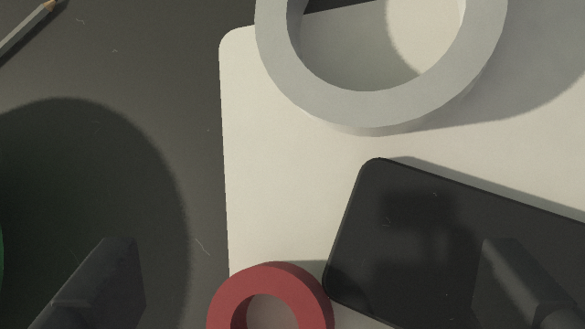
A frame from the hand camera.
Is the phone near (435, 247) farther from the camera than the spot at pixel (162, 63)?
No

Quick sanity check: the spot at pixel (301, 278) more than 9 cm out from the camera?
Yes

